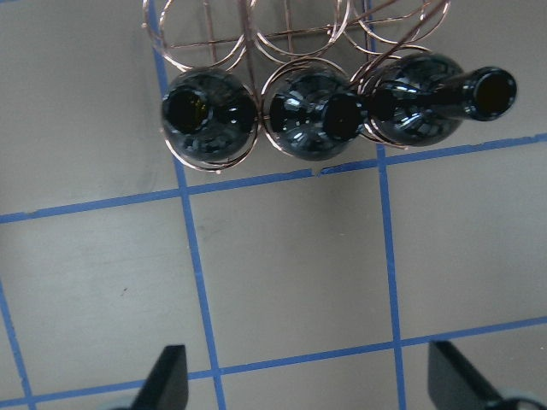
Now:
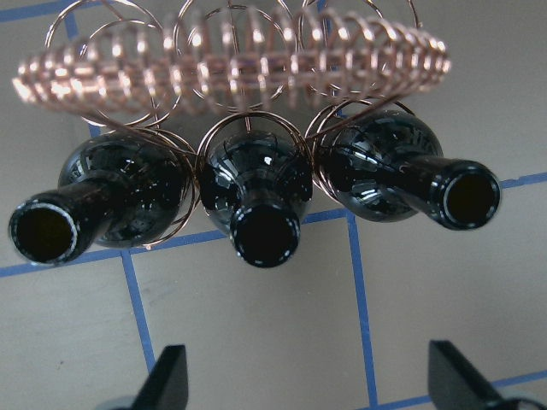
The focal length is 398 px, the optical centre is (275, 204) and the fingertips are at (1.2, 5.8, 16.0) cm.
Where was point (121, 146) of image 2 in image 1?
[209, 76]
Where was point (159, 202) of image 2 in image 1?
[239, 124]
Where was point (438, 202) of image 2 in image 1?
[470, 98]
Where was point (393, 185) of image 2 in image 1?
[431, 105]
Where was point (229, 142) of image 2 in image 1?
[291, 78]
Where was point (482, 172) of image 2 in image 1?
[502, 73]
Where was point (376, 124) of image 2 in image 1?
[414, 62]
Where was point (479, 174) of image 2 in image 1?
[499, 74]
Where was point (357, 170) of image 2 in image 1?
[400, 99]
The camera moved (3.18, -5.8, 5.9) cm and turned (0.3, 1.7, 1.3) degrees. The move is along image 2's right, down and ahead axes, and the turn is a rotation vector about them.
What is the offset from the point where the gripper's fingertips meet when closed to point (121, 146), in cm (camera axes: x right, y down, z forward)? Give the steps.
In image 1: (209, 76)
Lens distortion: small
Corrected for the turn = (209, 76) rotated by (-0.3, -1.7, -1.3) degrees = (194, 79)
Parallax in x = 194 - 121 = 73 px
Pixels from centre = 194 - 275 = -81 px
Depth = (focal length × move right - pixels from centre × move ahead) / parallax = (398 × 3.18 - (-81) × 5.9) / 73 = (1265.64 - (-477.9)) / 73 = 1743.54 / 73 = 23.9 cm
Right of the camera = (x - centre x) × depth / focal length = (121 - 275) × 23.9 / 398 = -9.2 cm
Down from the camera = (y - centre y) × depth / focal length = (146 - 204) × 23.9 / 398 = -3.5 cm
Offset = (right, down, depth) - fingertips = (-9.2, -3.5, 23.9) - (1.2, 5.8, 16.0) = (-10.4, -9.3, 7.9) cm
Would the fingertips close on that exact spot? no
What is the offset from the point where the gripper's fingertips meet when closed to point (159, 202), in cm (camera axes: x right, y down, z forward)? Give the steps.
In image 1: (239, 124)
Lens distortion: small
Corrected for the turn = (239, 124) rotated by (-0.3, -1.7, -1.3) degrees = (225, 127)
Parallax in y = 127 - 202 = -75 px
Pixels from centre = 127 - 204 = -77 px
Depth = (focal length × move down - pixels from centre × move ahead) / parallax = (398 × (-5.8) - (-77) × 5.9) / (-75) = (-2308.4 - (-454.3)) / (-75) = -1854.1 / (-75) = 24.7 cm
Right of the camera = (x - centre x) × depth / focal length = (159 - 275) × 24.7 / 398 = -7.2 cm
Down from the camera = (y - centre y) × depth / focal length = (202 - 204) × 24.7 / 398 = -0.1 cm
Offset = (right, down, depth) - fingertips = (-7.2, -0.1, 24.7) - (1.2, 5.8, 16.0) = (-8.4, -5.9, 8.7) cm
Would the fingertips close on that exact spot? no
